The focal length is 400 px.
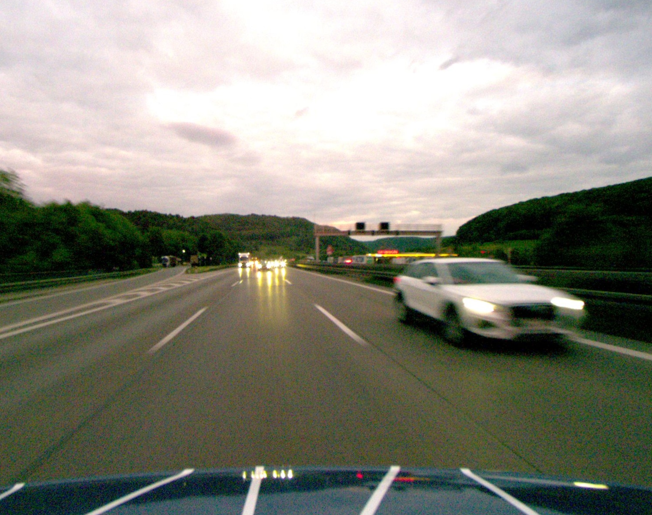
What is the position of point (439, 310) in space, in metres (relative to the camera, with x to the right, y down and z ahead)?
(2.88, 1.41, 11.16)

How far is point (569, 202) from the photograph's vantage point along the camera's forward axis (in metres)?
57.8

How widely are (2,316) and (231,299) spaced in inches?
334

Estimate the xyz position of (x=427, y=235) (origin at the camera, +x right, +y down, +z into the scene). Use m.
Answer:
(15.31, -3.31, 66.59)

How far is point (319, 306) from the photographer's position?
13.7m

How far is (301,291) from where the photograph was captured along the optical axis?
66.1 ft

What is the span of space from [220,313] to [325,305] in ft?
12.0

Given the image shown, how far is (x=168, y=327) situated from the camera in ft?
32.4

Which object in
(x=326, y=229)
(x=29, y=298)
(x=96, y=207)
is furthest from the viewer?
(x=326, y=229)

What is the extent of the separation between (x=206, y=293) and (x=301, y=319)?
37.3 feet

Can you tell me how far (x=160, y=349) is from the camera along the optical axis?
293 inches

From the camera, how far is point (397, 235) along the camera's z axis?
213 feet

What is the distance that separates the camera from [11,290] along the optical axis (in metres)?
17.5

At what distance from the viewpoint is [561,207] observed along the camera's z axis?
5868cm

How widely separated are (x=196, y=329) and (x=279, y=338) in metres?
2.56

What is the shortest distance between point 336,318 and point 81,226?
1673 inches

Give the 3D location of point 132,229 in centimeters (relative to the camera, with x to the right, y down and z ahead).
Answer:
(-3267, -464, 6337)

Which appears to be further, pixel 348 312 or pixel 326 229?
pixel 326 229

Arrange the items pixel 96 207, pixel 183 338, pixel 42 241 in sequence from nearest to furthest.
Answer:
pixel 183 338 → pixel 42 241 → pixel 96 207

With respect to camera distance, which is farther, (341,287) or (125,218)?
(125,218)

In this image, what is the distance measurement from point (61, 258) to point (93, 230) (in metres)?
6.96

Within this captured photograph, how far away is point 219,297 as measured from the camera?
18198 mm
